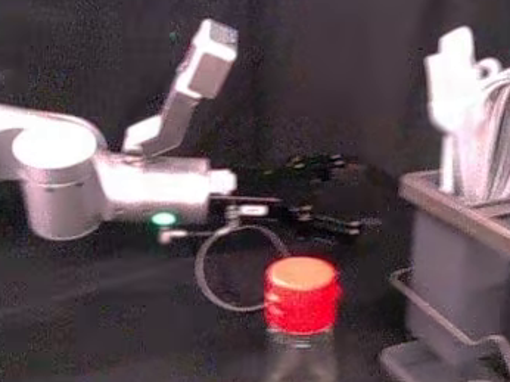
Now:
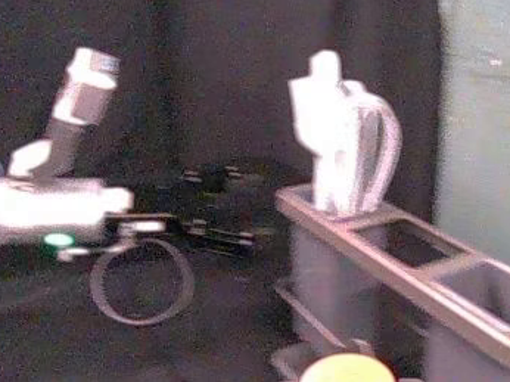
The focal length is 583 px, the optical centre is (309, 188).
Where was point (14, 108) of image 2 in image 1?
[111, 96]
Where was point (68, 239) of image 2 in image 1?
[172, 219]
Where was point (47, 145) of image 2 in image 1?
[159, 120]
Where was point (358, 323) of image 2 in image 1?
[488, 320]
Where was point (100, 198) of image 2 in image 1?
[206, 178]
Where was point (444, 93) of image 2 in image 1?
out of view
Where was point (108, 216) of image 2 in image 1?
[213, 197]
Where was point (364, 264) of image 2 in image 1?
[509, 252]
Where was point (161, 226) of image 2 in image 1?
[266, 211]
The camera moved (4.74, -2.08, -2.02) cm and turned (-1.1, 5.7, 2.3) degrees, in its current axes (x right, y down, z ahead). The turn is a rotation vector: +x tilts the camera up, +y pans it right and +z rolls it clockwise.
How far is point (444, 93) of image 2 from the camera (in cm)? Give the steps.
Same point in image 1: out of view, so can't triangulate
Depth ≈ 102.8 cm
